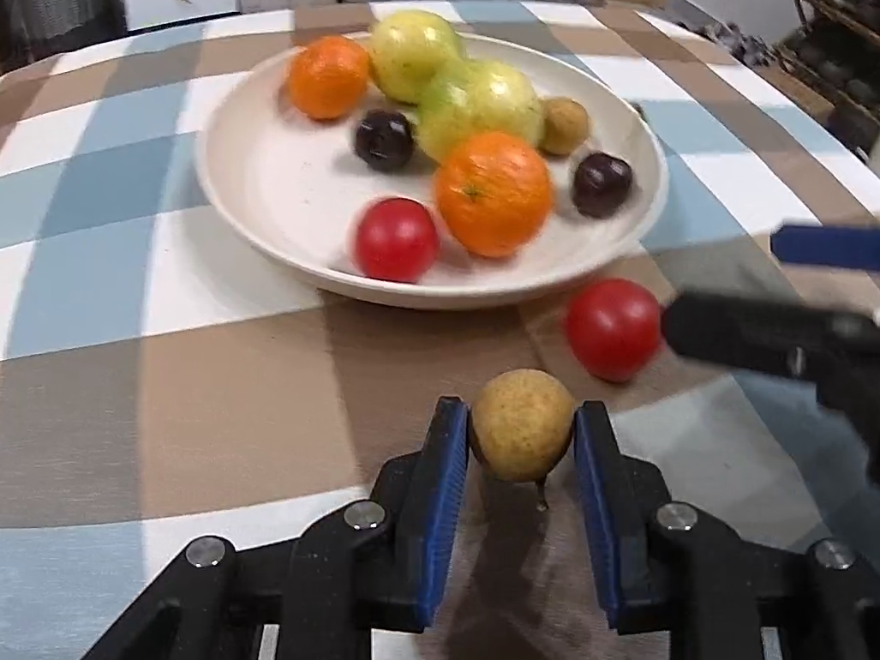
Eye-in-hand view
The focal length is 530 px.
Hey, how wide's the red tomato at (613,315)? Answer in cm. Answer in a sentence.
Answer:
The red tomato at (613,315) measures 2.9 centimetres across.
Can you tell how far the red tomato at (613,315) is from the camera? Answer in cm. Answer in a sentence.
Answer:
Along the camera's viewing axis, the red tomato at (613,315) is 15.2 centimetres out.
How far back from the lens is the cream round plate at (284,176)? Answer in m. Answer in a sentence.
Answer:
From the lens, the cream round plate at (284,176) is about 0.203 metres away.
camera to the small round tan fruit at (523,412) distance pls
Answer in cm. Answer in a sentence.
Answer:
In this image, the depth of the small round tan fruit at (523,412) is roughly 11.3 centimetres.
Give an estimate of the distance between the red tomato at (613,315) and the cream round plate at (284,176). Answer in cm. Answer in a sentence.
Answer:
A string stretched from the red tomato at (613,315) to the cream round plate at (284,176) would measure 14.6 centimetres.
